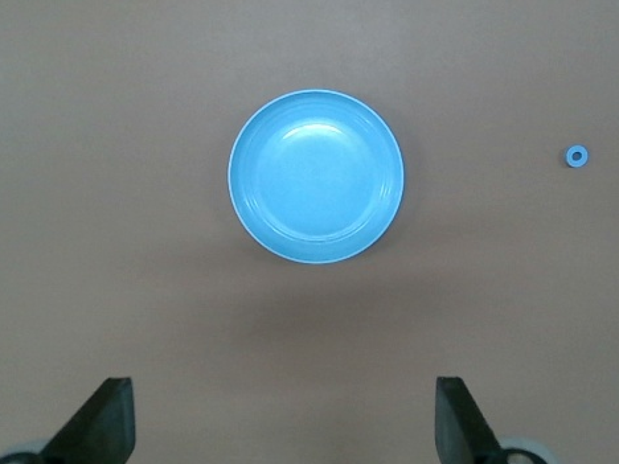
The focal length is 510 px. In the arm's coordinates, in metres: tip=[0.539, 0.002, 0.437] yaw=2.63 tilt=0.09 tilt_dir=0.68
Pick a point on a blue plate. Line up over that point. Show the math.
Blue plate: pixel (316, 163)
Going straight down, the gripper lands at: (323, 182)
Gap right in the picture ~ -0.007 m
Gap up in the picture ~ 0.023 m
Picture right, in the arm's axes = (cos(yaw), sin(yaw)) = (cos(2.63), sin(2.63)) = (-0.872, 0.490)
Picture up, in the arm's axes = (-sin(yaw), cos(yaw)) = (-0.490, -0.872)
Move = gap right * picture right + gap up * picture up = -0.007 * (-0.872, 0.490) + 0.023 * (-0.490, -0.872) = (-0.005, -0.023) m
New position = tip + move = (0.539, 0.002) + (-0.005, -0.023) = (0.534, -0.021) m
Distance to move = sqrt((-0.005)**2 + (-0.023)**2) = 0.024 m
Lined up before the move (within 0.02 m)? 0.024 >= 0.02, so no
